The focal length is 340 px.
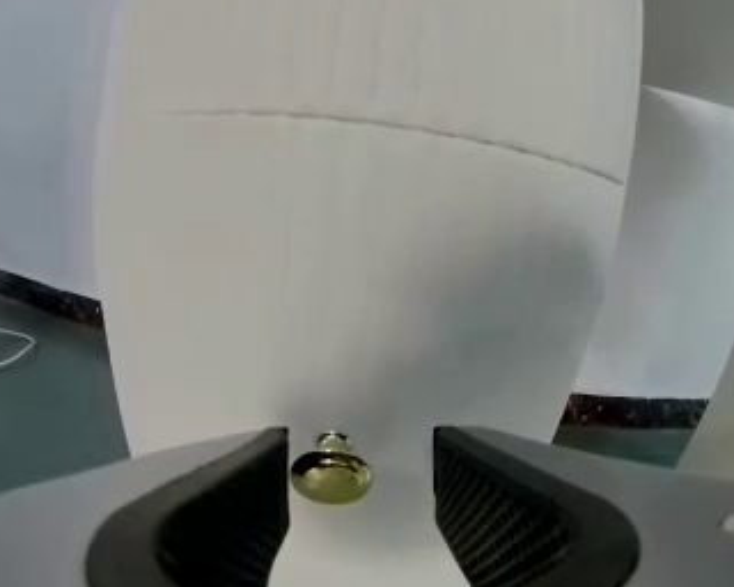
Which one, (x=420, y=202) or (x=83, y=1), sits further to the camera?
(x=83, y=1)

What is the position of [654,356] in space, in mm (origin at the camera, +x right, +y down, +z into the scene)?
(656, 155, 660)

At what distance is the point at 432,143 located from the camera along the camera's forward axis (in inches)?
3.94

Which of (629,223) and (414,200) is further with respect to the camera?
(629,223)

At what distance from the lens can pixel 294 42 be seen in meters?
0.090

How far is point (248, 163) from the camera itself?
0.099m

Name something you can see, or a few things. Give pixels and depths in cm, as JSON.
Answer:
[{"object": "white ribbed cabinet", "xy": [368, 235], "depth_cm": 10.5}]

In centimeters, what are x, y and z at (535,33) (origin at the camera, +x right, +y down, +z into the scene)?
(5.9, -8.9, 9.4)

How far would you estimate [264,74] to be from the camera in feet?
0.303

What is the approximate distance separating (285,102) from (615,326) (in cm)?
80.0

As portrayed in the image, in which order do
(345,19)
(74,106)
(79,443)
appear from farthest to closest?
(74,106) → (79,443) → (345,19)

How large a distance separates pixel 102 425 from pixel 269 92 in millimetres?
783

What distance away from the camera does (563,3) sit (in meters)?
0.092

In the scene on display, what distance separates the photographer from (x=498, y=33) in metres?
0.093

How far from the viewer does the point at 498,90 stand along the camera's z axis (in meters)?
0.098

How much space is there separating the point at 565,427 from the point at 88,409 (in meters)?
1.052

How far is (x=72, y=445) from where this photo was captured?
0.545 metres

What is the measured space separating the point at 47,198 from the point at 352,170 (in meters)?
1.113
